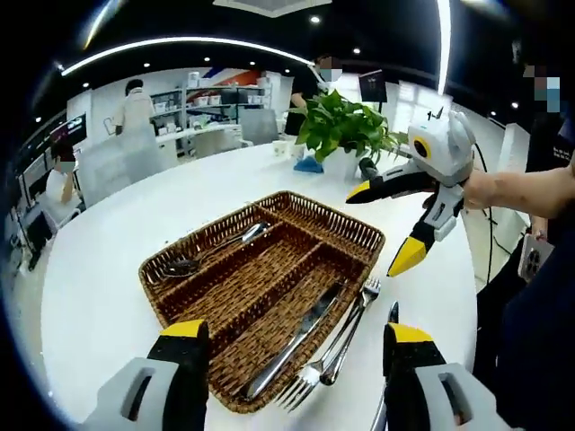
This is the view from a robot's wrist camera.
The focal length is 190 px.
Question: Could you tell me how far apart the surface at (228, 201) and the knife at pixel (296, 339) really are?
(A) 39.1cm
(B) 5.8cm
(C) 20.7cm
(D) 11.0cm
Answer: (A)

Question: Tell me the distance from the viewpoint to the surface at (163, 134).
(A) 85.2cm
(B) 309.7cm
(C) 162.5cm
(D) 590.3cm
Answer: (B)

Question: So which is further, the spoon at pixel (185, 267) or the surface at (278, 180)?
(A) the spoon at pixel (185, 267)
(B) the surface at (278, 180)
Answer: (B)

